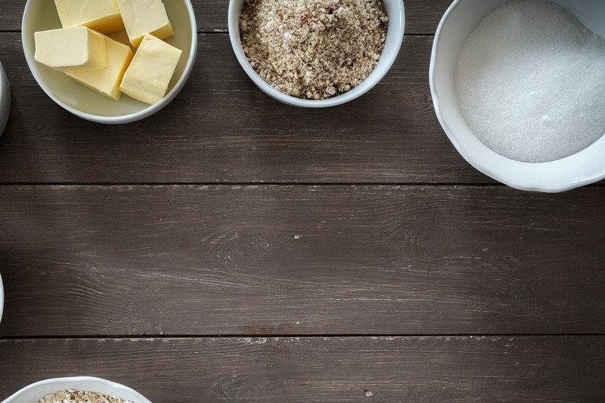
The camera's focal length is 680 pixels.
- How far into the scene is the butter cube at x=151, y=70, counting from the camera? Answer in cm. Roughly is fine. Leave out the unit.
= 45
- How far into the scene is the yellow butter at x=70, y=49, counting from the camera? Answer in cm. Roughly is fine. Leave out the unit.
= 44
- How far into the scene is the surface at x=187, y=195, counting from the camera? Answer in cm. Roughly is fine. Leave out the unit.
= 50
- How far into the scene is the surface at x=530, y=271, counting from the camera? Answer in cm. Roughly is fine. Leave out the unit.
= 50
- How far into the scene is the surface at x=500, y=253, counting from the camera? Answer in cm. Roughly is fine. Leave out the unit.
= 50
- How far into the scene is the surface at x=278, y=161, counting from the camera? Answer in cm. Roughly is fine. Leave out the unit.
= 50
